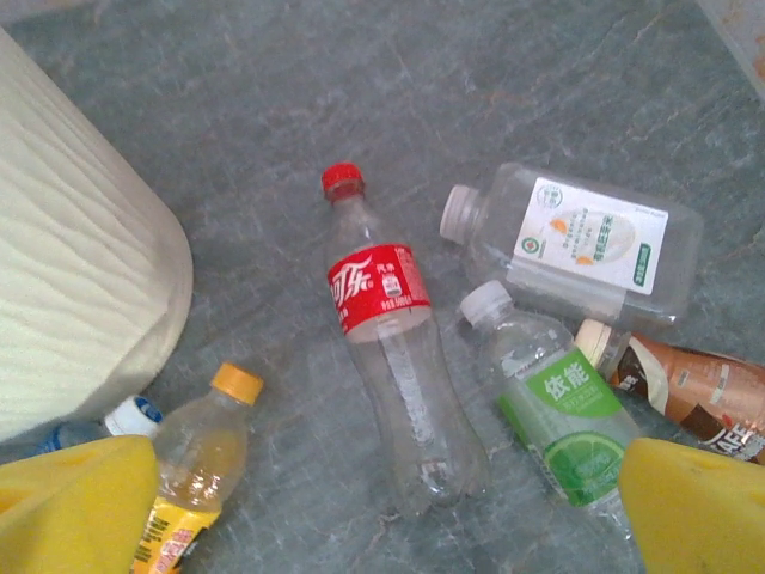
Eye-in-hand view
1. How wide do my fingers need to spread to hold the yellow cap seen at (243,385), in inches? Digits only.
0.7
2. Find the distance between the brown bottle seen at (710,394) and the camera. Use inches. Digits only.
10.4
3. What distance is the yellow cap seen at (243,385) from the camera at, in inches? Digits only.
11.8
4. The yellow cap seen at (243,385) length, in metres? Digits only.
0.029
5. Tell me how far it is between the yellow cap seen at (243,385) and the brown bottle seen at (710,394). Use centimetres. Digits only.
28.0
